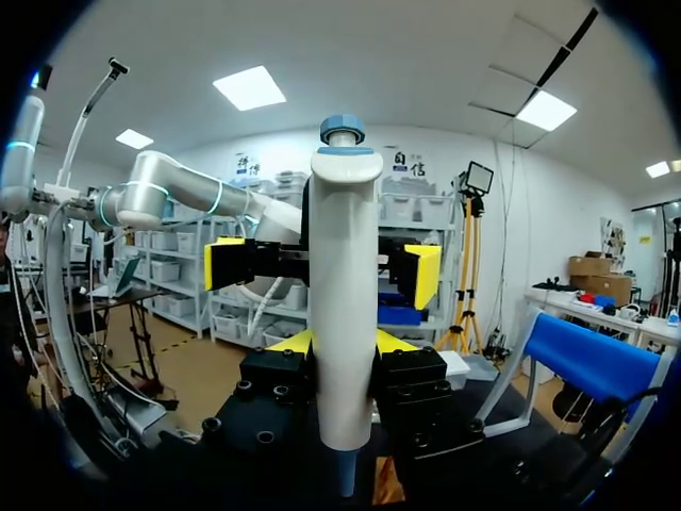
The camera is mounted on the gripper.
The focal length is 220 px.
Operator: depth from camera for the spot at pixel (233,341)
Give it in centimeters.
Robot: Close to 196.8 cm.
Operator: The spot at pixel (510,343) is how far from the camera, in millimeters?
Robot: It's about 2052 mm away.
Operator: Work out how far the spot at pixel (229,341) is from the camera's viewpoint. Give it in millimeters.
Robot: Roughly 2130 mm.
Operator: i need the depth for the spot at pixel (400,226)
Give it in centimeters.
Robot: About 178.3 cm from the camera.
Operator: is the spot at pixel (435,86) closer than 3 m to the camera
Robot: yes
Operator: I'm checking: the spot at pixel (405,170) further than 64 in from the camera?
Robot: yes
